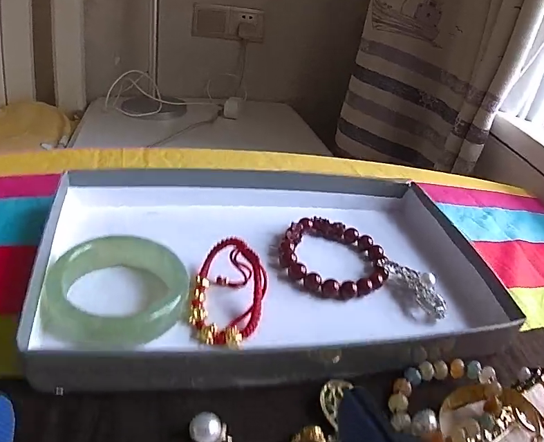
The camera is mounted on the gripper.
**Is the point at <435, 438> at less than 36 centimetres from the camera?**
yes

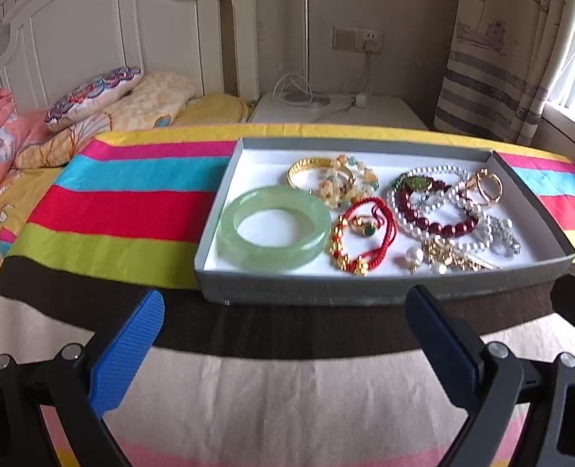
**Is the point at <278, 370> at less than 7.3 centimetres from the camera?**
no

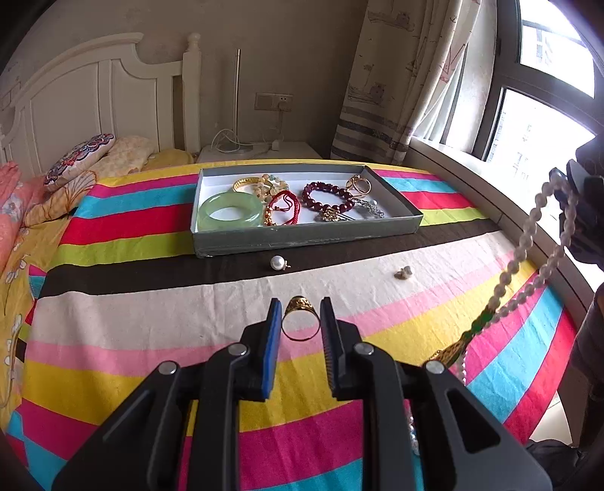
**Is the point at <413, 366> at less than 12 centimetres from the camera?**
yes

